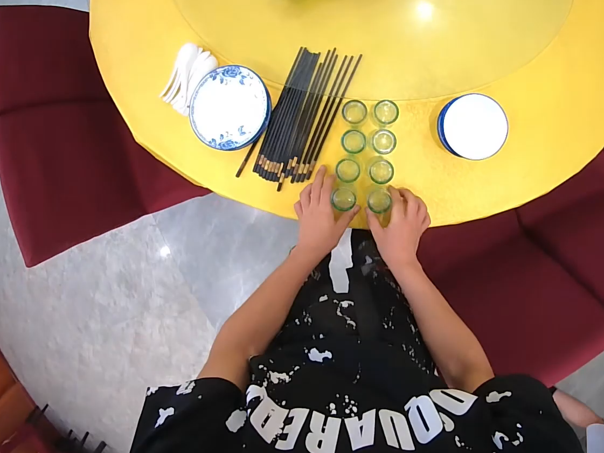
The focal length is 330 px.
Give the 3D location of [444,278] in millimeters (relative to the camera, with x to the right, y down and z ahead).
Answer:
(451, 167, 986)

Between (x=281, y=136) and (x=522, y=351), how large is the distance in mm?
730

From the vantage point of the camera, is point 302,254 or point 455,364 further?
point 302,254

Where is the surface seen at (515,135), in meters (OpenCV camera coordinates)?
(0.422, -0.191, 0.552)

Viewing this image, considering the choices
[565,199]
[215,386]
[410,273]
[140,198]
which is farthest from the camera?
[140,198]

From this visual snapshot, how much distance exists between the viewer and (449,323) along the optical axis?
1.500ft

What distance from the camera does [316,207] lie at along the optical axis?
601 millimetres

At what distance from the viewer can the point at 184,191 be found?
903 mm

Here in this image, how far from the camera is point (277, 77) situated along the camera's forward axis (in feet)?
1.980

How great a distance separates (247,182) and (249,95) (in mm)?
173

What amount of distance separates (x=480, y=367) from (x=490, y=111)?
15.70 inches

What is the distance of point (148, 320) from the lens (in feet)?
5.855

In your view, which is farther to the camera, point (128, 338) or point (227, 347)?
point (128, 338)

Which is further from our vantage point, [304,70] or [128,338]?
[128,338]

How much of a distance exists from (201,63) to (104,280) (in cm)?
169.4

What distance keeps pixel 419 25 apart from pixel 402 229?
1.325 feet

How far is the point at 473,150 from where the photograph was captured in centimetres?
48.8

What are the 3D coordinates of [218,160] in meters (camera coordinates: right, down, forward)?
(-0.171, -0.133, 0.654)

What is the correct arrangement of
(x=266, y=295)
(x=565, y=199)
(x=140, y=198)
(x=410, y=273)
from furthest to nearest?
(x=140, y=198)
(x=565, y=199)
(x=410, y=273)
(x=266, y=295)

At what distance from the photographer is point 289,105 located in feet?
2.008

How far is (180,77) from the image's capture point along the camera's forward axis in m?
0.619

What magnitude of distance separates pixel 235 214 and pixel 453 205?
110.6 cm

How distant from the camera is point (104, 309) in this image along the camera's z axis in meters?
1.838
